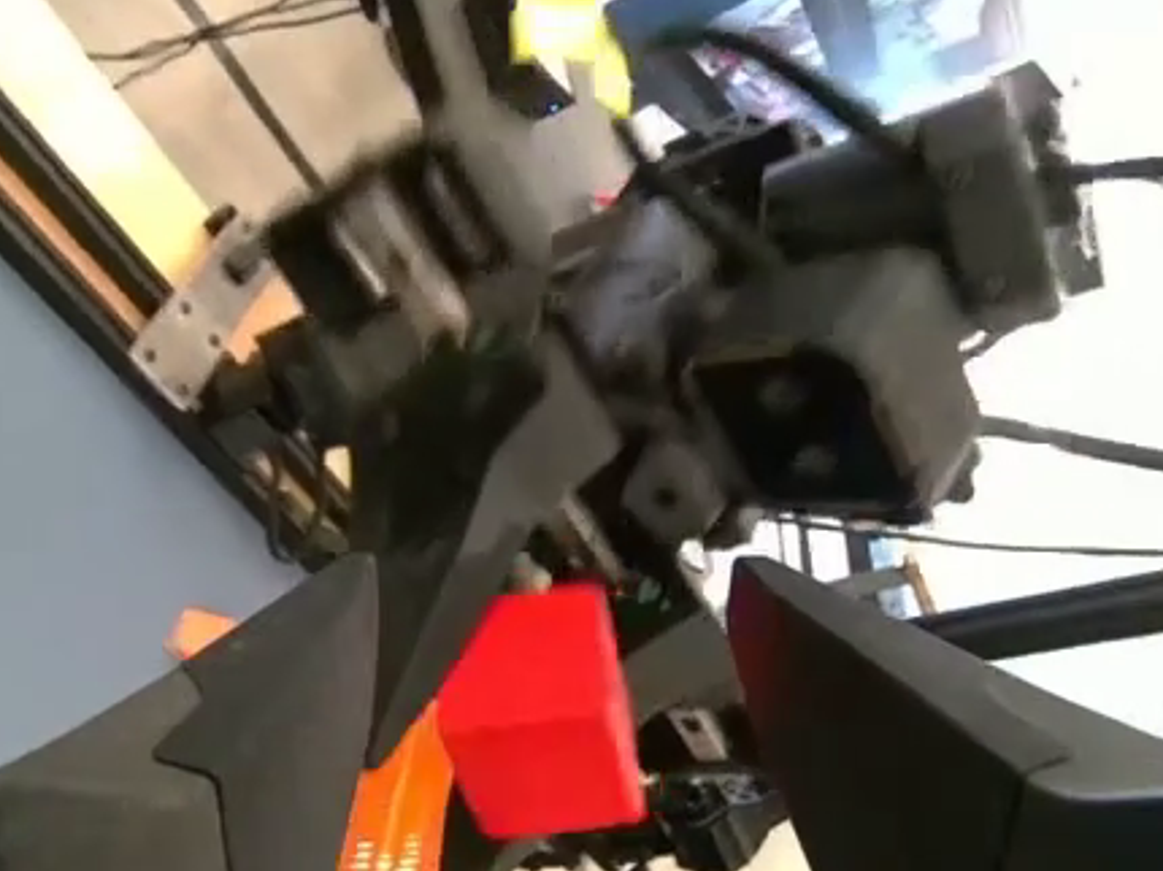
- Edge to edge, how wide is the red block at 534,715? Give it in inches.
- 1.2 in
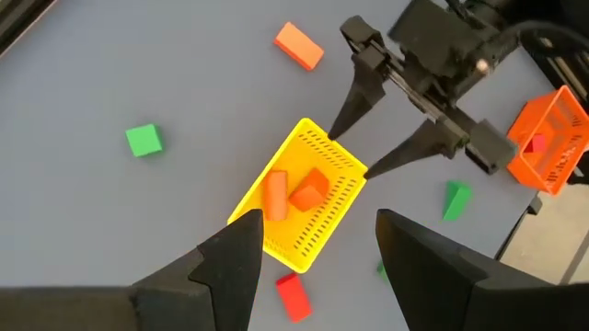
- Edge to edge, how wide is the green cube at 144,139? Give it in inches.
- 1.3 in
